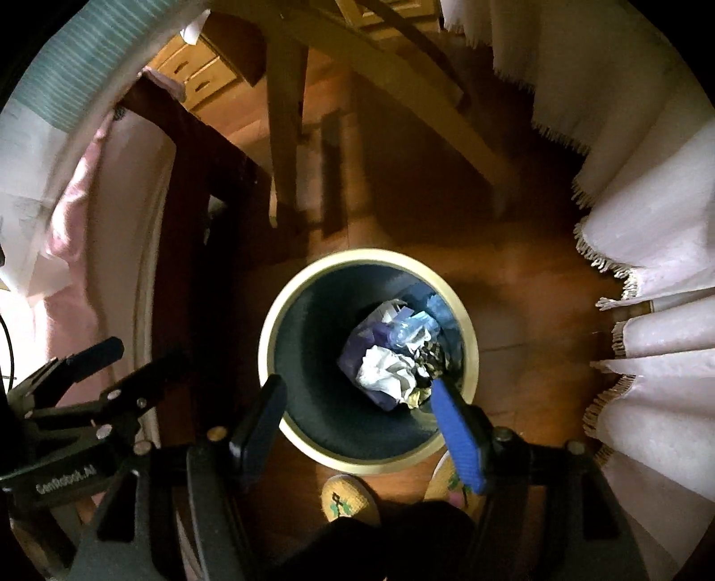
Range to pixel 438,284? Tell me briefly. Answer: Roughly 254 mm from the viewpoint.
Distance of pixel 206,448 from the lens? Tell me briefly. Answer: Roughly 66 mm from the viewpoint.
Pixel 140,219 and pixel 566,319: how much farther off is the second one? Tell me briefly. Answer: Around 52 mm deeper.
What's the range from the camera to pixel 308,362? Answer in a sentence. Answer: It's 377 mm away.
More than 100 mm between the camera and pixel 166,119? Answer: Yes.
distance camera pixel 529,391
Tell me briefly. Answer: Approximately 401 mm.
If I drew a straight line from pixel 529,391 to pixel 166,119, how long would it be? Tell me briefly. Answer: approx 879 mm
